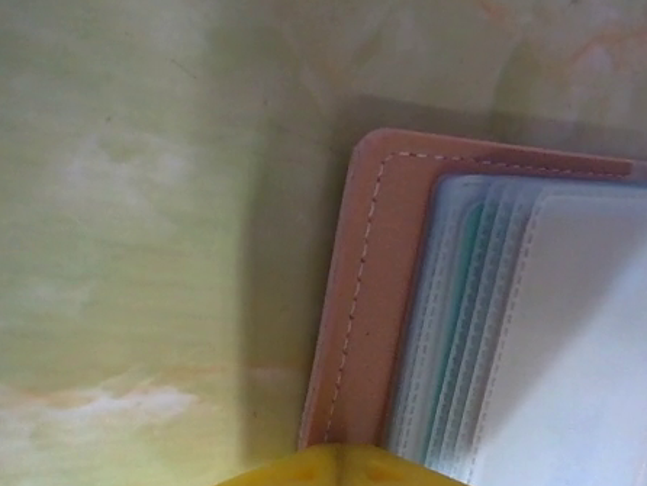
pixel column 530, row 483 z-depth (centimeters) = 10.3
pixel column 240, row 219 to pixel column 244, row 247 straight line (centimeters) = 0.4
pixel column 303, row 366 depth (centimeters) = 8.7
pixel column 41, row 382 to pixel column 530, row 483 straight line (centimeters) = 8.5
